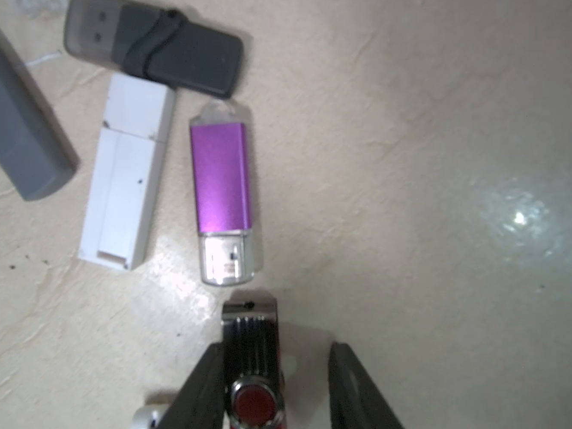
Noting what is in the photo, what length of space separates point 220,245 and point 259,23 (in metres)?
0.068

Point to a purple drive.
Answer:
(220, 175)

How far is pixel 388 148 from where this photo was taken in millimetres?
94

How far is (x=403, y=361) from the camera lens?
10.3cm

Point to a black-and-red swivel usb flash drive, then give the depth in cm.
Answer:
(253, 358), 9.0 cm

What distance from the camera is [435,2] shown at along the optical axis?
0.089 metres

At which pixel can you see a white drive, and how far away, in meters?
[127, 185], 0.089 meters

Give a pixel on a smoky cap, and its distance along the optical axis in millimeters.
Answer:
[155, 48], 84 millimeters

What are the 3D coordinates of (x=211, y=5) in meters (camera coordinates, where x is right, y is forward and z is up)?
(-0.025, 0.090, 0.063)

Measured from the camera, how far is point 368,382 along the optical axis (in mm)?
80

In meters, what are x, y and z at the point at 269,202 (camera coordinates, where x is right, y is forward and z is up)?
(-0.006, 0.097, 0.004)

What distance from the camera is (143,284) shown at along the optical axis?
10.1 cm

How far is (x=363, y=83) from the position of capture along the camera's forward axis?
92 mm

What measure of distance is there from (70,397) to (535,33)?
19.5cm

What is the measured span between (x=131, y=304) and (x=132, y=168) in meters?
0.045

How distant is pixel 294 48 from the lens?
91 millimetres

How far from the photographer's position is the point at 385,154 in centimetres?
9.5

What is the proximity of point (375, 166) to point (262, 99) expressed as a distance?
0.043m
